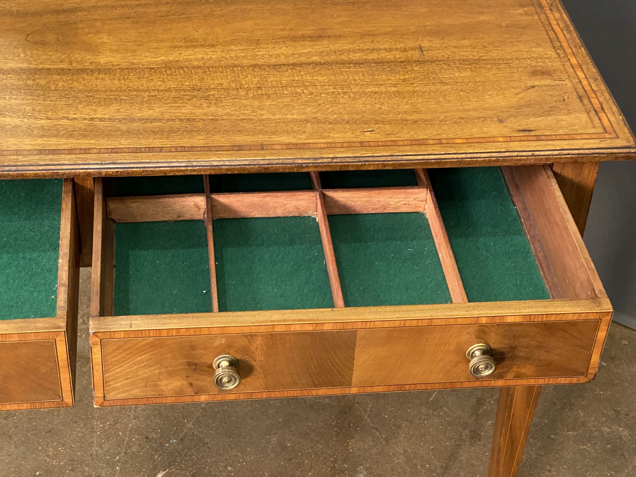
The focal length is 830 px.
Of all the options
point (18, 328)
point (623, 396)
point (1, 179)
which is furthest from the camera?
point (623, 396)

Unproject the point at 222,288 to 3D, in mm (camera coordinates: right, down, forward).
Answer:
(-123, 64, 1064)

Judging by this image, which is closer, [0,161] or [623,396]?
[0,161]

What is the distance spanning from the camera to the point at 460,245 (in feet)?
3.74

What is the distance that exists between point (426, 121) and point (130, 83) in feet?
1.23

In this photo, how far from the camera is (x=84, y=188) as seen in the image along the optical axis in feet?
3.48

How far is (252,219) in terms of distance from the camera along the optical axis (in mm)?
1155

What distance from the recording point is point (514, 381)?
100cm

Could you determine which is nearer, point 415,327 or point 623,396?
point 415,327

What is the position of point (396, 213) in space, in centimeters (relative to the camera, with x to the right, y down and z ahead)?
(11, -4, 118)

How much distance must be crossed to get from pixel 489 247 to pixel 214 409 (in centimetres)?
64

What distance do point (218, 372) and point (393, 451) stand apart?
62 cm

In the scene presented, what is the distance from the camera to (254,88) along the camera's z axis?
1.05 meters

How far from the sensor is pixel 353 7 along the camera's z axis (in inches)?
48.1

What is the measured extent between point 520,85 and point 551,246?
0.69ft

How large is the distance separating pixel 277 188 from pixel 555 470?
0.69 metres

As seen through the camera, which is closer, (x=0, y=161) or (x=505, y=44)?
(x=0, y=161)

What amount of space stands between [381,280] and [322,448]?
1.57ft

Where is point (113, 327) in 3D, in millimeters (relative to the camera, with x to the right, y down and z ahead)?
(-214, 94, 871)

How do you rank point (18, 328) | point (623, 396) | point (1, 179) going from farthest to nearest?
point (623, 396)
point (1, 179)
point (18, 328)

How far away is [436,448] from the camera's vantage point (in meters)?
1.45

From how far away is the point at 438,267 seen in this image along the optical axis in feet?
3.62

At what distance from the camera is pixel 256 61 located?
43.4 inches
